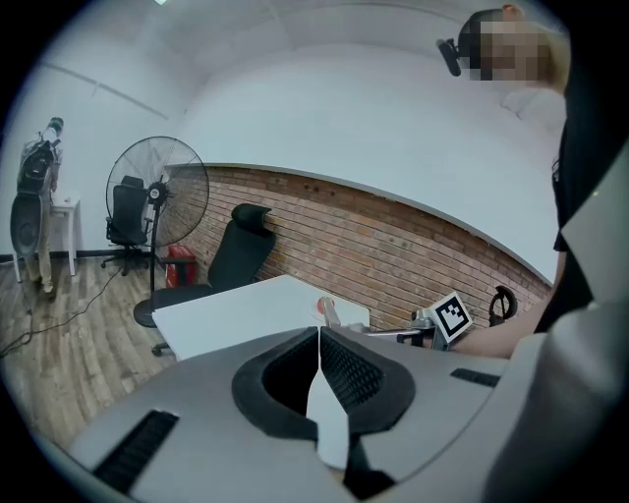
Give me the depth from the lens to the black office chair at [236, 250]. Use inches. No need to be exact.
Maybe 38 in.
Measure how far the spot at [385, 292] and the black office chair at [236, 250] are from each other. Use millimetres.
About 1045 mm.
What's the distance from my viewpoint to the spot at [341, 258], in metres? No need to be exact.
The camera is 0.94 m from the spot at [341, 258].
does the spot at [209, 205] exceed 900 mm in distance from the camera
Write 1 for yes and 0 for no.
1
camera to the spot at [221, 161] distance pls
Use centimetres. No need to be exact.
Looks like 106 cm.
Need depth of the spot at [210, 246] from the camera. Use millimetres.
Depth: 1256 mm.
